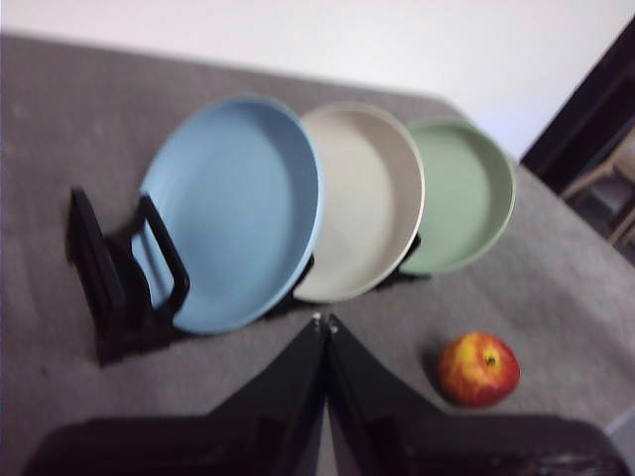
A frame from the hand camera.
range to the blue plate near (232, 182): 15.8 in
the blue plate left or right of hand: left
the apple forward distance from tips along the approach axis: 9.5 in
pre-approach TCP alignment for the apple: 5.8 in to the right / 7.6 in down
